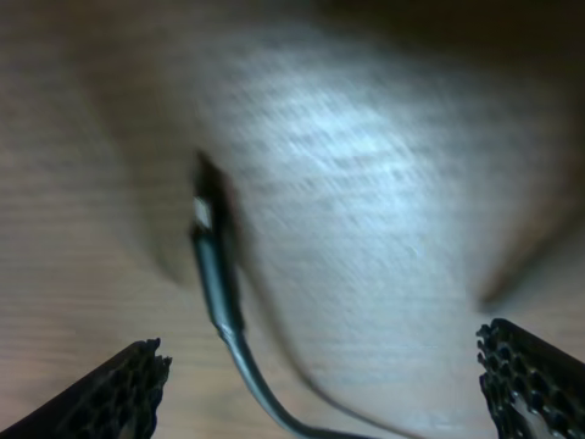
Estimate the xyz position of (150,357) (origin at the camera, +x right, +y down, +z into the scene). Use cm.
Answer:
(-3.1, 3.1, 8.9)

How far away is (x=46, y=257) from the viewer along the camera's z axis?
0.345ft

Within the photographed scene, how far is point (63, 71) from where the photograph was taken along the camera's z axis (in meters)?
0.064

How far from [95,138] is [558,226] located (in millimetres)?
89

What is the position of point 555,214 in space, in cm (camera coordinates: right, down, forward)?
(4.9, -0.1, 7.2)

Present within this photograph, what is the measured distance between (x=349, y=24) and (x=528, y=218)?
50mm

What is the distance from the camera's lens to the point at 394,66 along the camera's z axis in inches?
2.21

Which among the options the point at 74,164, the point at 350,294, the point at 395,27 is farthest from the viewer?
the point at 350,294

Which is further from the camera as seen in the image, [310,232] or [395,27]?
[310,232]

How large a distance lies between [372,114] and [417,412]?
13.4cm

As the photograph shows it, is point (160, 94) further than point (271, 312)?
No

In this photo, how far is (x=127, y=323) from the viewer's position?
0.127 m

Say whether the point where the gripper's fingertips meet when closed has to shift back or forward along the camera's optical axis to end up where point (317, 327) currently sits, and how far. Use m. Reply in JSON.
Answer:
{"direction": "forward", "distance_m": 0.019}

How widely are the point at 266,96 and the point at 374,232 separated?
3.6cm

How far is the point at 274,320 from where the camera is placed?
0.373 feet

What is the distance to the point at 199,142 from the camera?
7.1 centimetres

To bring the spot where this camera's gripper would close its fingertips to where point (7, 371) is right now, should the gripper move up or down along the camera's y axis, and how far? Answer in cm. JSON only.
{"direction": "down", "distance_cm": 3.2}

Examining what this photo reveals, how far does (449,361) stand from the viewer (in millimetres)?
119

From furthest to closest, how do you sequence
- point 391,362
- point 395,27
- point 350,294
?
point 391,362
point 350,294
point 395,27

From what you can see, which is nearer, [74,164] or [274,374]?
[74,164]

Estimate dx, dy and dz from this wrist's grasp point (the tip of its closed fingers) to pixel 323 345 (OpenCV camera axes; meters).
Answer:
(0.007, 0.004, 0.026)

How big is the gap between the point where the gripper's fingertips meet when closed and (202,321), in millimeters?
39

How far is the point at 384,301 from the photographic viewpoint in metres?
0.100

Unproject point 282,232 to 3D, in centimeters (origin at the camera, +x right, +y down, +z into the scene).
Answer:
(-0.2, 0.3, 8.6)

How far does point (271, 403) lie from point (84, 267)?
0.211ft

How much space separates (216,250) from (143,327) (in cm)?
6.4

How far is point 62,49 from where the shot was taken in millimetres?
62
